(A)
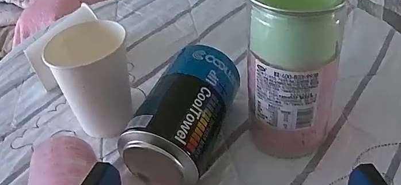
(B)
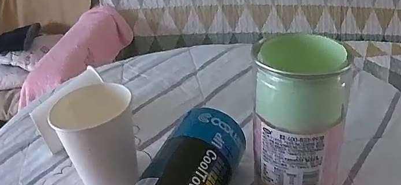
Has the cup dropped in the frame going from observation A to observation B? yes
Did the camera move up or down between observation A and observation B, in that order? up
